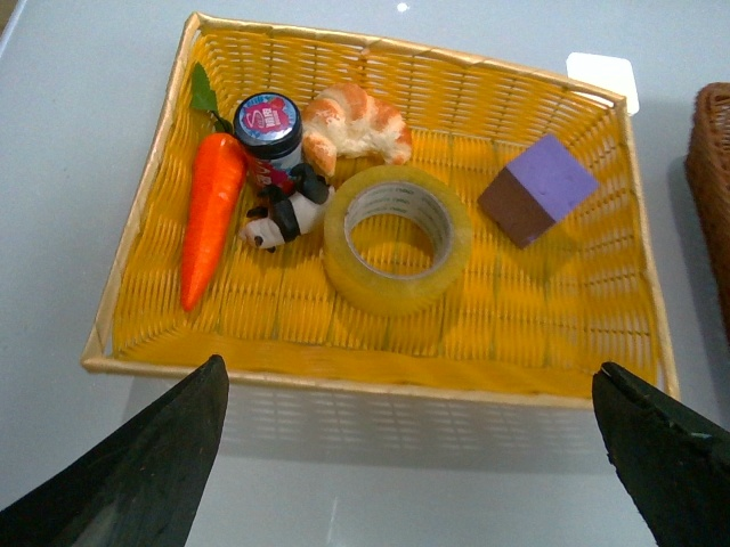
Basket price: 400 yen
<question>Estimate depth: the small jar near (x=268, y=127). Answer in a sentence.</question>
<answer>Relative to the camera, the small jar near (x=268, y=127) sits at a depth of 0.307 m.</answer>
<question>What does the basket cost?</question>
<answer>The basket costs 400 yen.</answer>
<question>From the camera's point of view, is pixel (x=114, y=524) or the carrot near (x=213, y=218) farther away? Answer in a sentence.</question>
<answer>Of the carrot near (x=213, y=218) and pixel (x=114, y=524), the one with the larger depth is the carrot near (x=213, y=218).</answer>
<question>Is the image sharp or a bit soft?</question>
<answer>It is a bit soft and grainy, but the objects are still easy to make out.</answer>
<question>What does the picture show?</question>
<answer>A yellow woven basket on a pale surface holds a carrot, a small jar, a panda figure, a croissant, a roll of clear tape and a purple and brown block, with two dark gripper fingers in front.</answer>
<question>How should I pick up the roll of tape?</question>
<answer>Grip the ring across its outer sides, or hook one finger of the gripper through the hole and pinch the wall.</answer>
